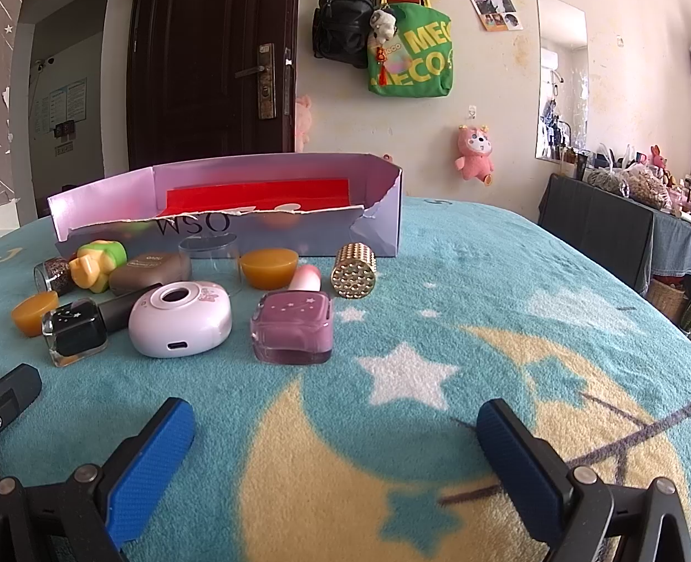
<question>From this vantage point, how far off is the mauve square bottle @ <292, 327>? Tell me briefly.</question>
<answer>I'd say 13.5 centimetres.</answer>
<question>Say the depth of the gold studded cylinder @ <354, 271>. Tell me briefly.</question>
<answer>That's 18.9 centimetres.</answer>
<question>the black square bottle @ <77, 333> vs the lilac cardboard box @ <379, 221>, which is further away
Tell me briefly.</question>
<answer>The lilac cardboard box is the more distant one.</answer>
<question>Estimate how far from the lens the spot at pixel <192, 29> is. Tell me briefly.</question>
<answer>Roughly 89.4 centimetres from the viewpoint.</answer>
<question>Tell me the distance from the viewpoint to the spot at pixel <354, 235>. Tell me briefly.</question>
<answer>Looks like 24.3 centimetres.</answer>
<question>Please tell me the depth of the spot at pixel <76, 330> as seen from the camera. Tell me briefly.</question>
<answer>The camera is 12.4 centimetres from the spot at pixel <76, 330>.</answer>
<question>What is the range offset of the spot at pixel <381, 351> behind the spot at pixel <316, 533>? Tell me briefly.</question>
<answer>About 7.8 centimetres further away.</answer>
<question>Please tell me the depth of the spot at pixel <218, 152> as seen from the camera. Tell me briefly.</question>
<answer>Roughly 106.5 centimetres.</answer>
